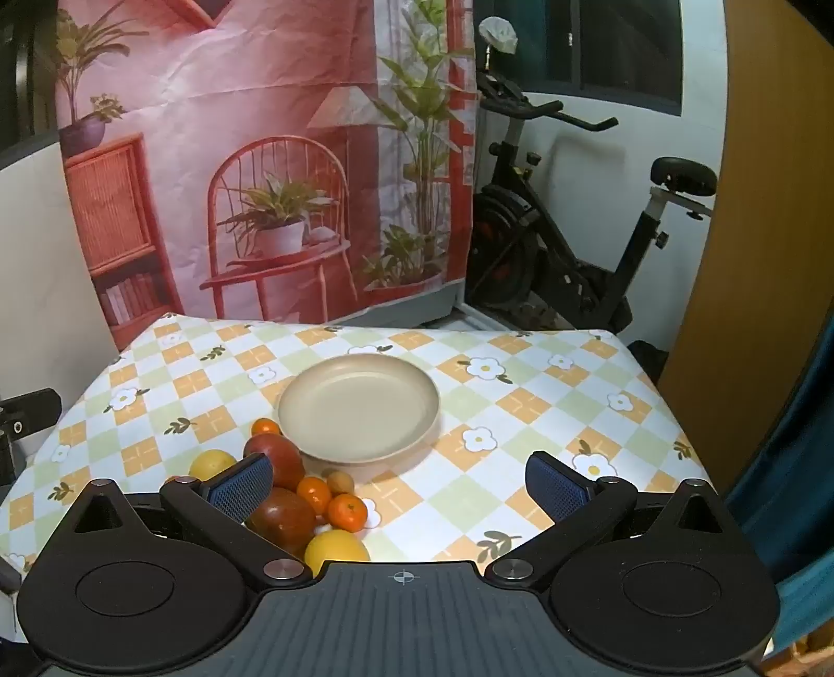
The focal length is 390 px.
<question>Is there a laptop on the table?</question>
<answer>No, there is no laptop on the table.</answer>
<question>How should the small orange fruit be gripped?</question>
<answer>Close the fingers gently around its sides so it doesn't get squashed or roll away.</answer>
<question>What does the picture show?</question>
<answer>A black gripper faces a table with a checked, flowered cloth, a beige plate and a group of round fruits, with a printed backdrop and an exercise bike behind.</answer>
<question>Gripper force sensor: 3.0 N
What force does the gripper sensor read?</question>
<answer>The gripper force sensor reads 3.0 N.</answer>
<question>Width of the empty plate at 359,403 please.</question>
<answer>0.195 metres</answer>
